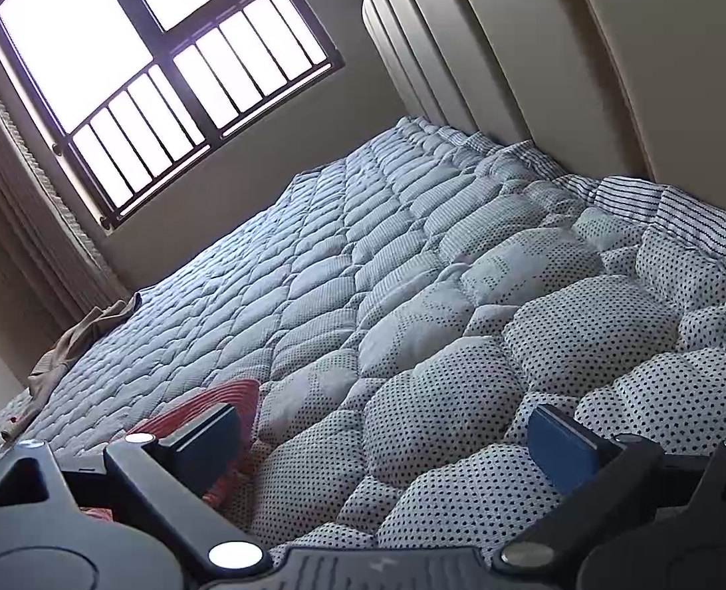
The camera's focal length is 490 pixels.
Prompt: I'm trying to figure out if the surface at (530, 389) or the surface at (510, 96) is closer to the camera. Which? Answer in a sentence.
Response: Looking at the surface at (530, 389) and the surface at (510, 96), the camera sits closer to the surface at (530, 389).

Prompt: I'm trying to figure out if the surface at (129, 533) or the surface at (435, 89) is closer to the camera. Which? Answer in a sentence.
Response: Looking at the surface at (129, 533) and the surface at (435, 89), the camera sits closer to the surface at (129, 533).

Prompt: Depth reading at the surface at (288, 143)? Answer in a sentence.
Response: The surface at (288, 143) sits 2024 millimeters from the camera.

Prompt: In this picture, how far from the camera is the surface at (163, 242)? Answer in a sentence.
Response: The range from the camera to the surface at (163, 242) is 2157 millimeters.

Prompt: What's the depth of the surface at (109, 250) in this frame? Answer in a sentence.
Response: The distance between the lens and the surface at (109, 250) is 2169 millimeters.

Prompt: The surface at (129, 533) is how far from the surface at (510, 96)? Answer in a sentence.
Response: The segment joining the surface at (510, 96) and the surface at (129, 533) has a length of 418 millimeters.

